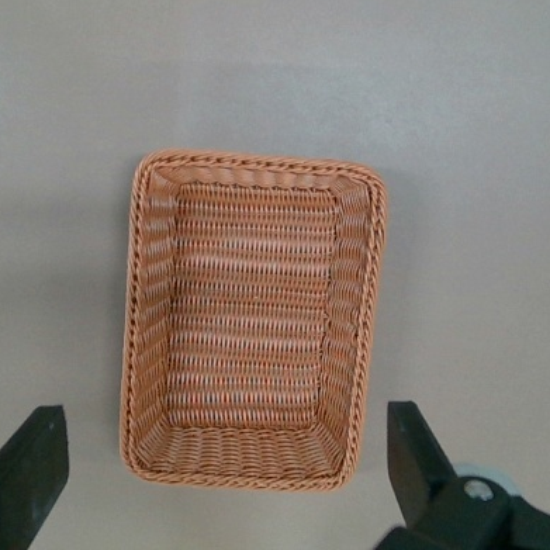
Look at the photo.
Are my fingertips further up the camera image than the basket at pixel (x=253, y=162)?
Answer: Nope.
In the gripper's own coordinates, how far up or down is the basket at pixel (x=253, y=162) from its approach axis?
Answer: 2.7 inches up.
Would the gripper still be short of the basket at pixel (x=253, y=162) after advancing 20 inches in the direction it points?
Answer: Nope.
